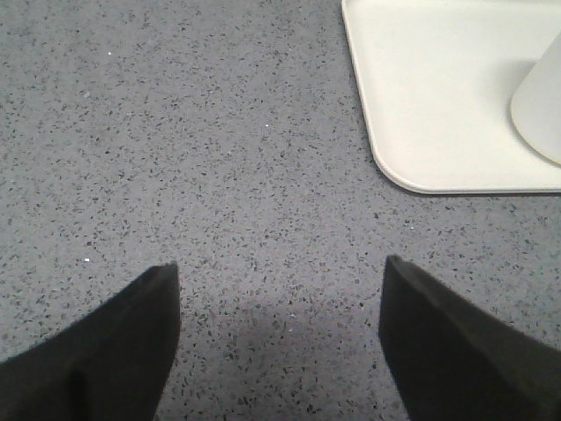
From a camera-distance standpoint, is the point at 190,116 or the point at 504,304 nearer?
the point at 504,304

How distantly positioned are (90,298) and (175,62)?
0.185m

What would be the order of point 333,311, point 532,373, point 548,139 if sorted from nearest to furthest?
1. point 532,373
2. point 333,311
3. point 548,139

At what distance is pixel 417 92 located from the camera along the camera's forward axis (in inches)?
13.16

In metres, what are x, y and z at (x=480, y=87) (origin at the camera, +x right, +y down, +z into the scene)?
(0.160, -0.098, 0.344)

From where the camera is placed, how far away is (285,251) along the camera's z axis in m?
0.261

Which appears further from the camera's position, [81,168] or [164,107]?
[164,107]

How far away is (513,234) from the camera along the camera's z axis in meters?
0.282

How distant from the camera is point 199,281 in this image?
0.246 meters

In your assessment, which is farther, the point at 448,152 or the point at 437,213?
the point at 448,152

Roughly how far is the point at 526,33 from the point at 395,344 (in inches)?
15.24

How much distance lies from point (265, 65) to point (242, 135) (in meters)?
0.072

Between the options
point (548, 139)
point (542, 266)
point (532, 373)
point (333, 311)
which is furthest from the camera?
point (548, 139)

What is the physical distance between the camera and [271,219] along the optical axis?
0.886 feet

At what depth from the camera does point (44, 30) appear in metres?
0.328

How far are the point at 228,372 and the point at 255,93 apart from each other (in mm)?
193

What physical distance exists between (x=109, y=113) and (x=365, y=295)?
20.7cm

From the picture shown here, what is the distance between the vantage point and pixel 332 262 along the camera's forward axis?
0.853 feet

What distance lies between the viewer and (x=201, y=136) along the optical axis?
29.5 cm

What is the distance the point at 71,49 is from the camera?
0.321 meters

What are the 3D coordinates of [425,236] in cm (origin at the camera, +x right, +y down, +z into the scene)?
(9.2, 1.7, 27.5)

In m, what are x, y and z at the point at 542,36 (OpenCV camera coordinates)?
(0.235, -0.156, 0.383)

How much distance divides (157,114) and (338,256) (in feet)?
0.518
